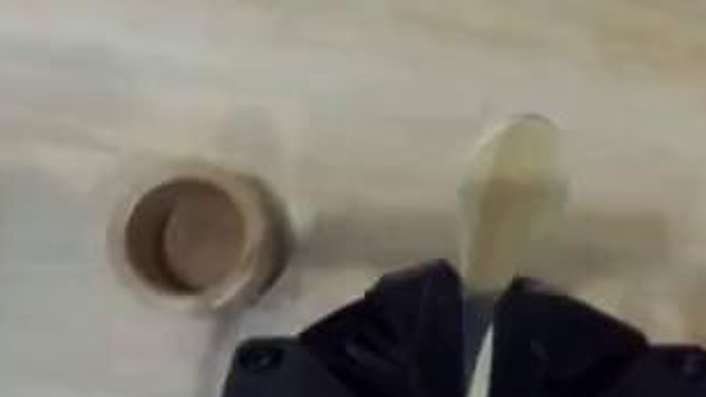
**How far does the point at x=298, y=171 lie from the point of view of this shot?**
about 39.0 centimeters

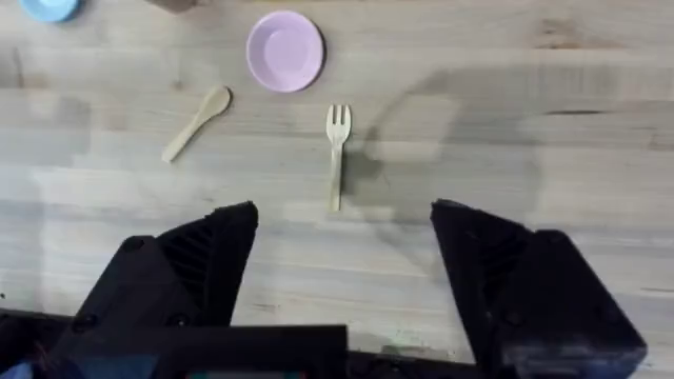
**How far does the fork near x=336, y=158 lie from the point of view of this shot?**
about 40.6 centimeters

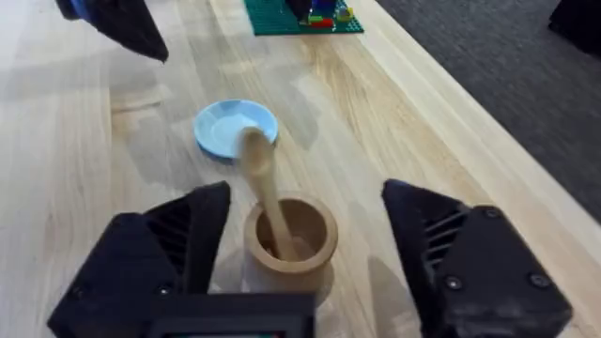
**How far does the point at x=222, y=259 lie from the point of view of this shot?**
about 25.4 centimeters

